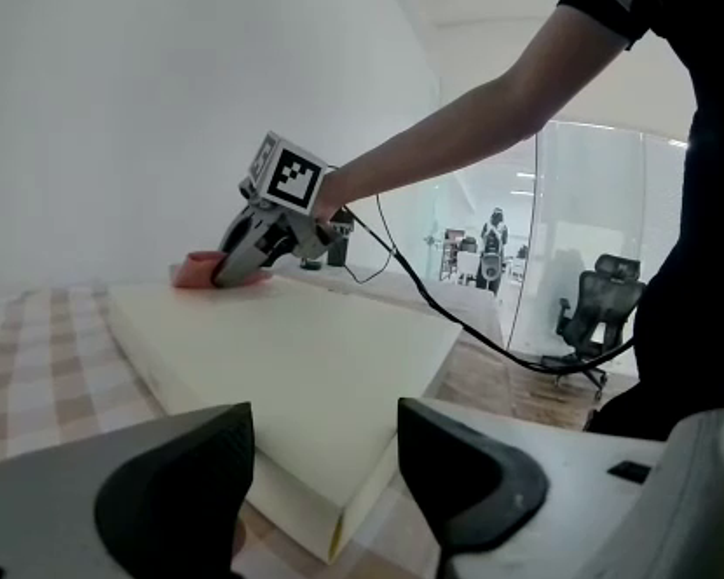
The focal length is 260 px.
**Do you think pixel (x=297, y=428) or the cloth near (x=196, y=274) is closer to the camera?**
Pixel (x=297, y=428).

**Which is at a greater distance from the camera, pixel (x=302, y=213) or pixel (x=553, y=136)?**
Pixel (x=553, y=136).

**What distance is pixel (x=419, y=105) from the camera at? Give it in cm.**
158.7 cm.

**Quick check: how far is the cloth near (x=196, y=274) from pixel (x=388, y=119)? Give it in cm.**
134.1 cm.

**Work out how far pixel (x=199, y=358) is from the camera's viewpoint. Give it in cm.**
12.9 cm.

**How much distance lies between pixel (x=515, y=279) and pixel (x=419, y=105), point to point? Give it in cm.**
194.2 cm.

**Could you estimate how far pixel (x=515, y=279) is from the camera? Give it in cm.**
259.0 cm.

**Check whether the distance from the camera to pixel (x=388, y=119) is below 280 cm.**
Yes.

